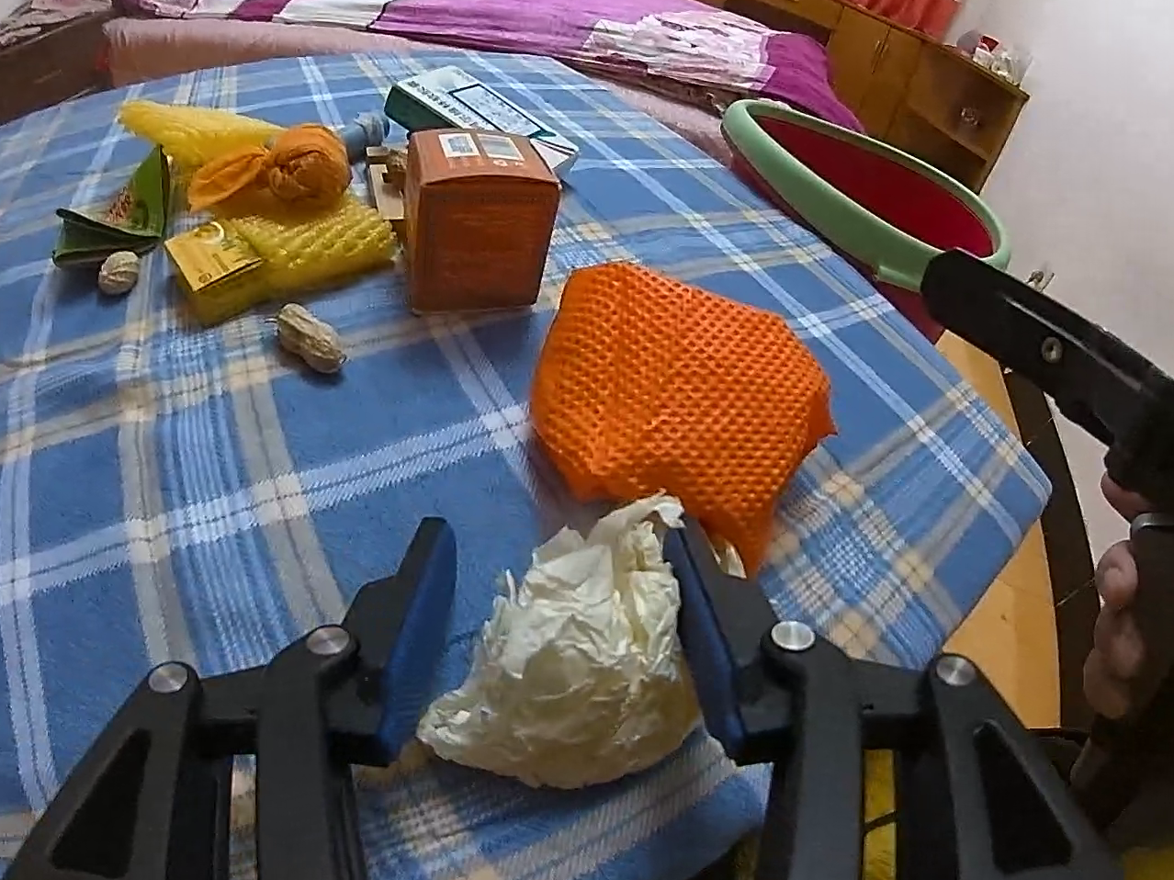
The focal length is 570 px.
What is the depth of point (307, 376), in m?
0.159
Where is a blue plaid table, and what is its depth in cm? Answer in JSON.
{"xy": [108, 443], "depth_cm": 12.4}
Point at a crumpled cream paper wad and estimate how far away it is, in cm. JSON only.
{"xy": [581, 677], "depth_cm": 8.3}
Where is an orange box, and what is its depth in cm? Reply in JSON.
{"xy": [480, 231], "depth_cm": 16.9}
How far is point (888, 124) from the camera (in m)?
2.232
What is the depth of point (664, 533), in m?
0.110
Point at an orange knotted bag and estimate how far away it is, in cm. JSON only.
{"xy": [283, 172], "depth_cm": 17.9}
